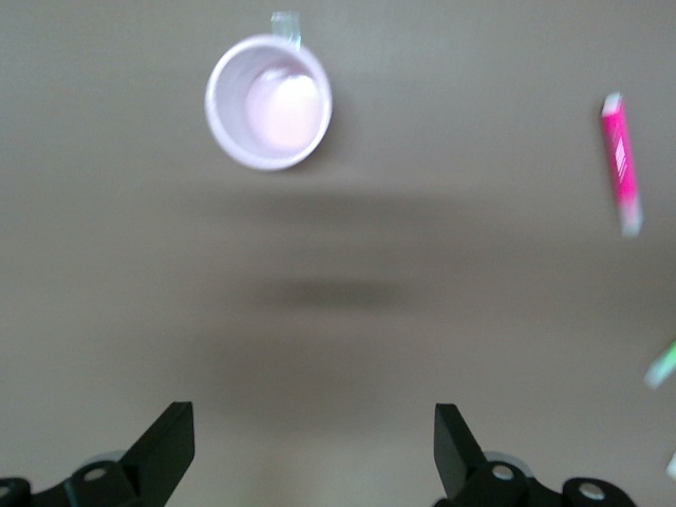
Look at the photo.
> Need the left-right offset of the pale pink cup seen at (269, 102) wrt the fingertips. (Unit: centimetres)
Left 5.4 centimetres.
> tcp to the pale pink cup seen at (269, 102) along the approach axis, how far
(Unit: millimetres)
About 218 millimetres.
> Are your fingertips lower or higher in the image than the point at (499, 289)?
Lower.
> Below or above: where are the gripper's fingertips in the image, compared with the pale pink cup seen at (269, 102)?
Below.
